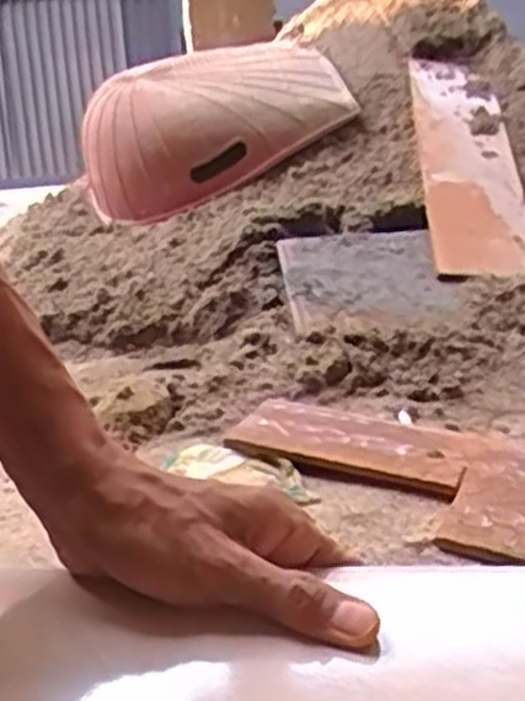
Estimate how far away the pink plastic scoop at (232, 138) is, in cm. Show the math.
Edge pixels: (84, 176), (336, 67)
Real size ≈ 40.3 cm
Size in pixels = sqrt((336 - 84)^2 + (176 - 67)^2) = 275 px
Focal length ≈ 900 px
Distance = focal length * real size / size in pixels = 900 * 40.3 / 275 = 131.9 cm
